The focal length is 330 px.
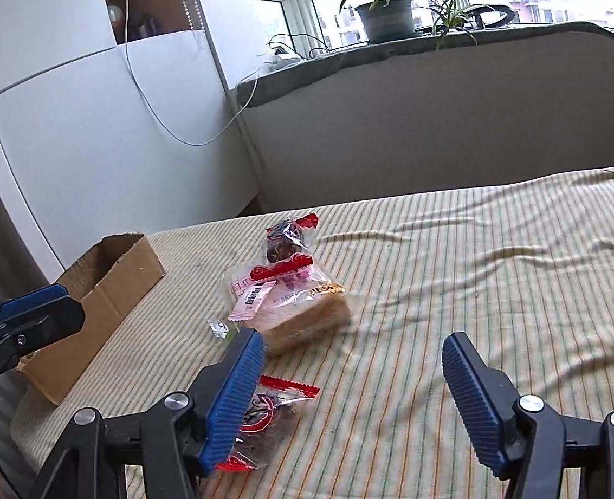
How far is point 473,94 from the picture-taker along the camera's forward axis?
61.4cm

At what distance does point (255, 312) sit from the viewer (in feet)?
0.76

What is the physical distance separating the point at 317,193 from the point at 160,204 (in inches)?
17.18

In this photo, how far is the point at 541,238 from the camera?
253 millimetres

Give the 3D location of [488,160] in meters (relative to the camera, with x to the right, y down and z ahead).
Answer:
(0.420, -0.214, 0.683)

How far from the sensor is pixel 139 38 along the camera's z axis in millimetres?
704

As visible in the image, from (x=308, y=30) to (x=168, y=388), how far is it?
5.003ft

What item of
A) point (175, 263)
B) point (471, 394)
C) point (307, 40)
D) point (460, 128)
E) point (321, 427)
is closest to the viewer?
point (471, 394)

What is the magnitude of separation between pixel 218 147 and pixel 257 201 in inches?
8.91

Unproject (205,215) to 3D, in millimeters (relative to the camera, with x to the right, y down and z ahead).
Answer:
(-247, -80, 779)

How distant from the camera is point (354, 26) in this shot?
125.8cm

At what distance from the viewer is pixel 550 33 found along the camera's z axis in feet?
1.51

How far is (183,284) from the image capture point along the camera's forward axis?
0.40 meters

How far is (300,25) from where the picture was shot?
127.7cm

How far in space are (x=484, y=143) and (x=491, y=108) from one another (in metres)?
0.09

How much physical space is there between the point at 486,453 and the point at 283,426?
15.3 centimetres

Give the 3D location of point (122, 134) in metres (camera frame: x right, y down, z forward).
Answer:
(-0.369, -0.222, 0.558)

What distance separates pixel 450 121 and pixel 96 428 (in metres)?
0.79

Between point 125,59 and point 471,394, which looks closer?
point 471,394

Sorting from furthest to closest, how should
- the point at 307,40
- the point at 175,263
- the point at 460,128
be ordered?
1. the point at 307,40
2. the point at 460,128
3. the point at 175,263

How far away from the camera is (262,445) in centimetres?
17.1

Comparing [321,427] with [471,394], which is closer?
[471,394]

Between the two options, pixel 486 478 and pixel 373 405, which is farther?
pixel 373 405
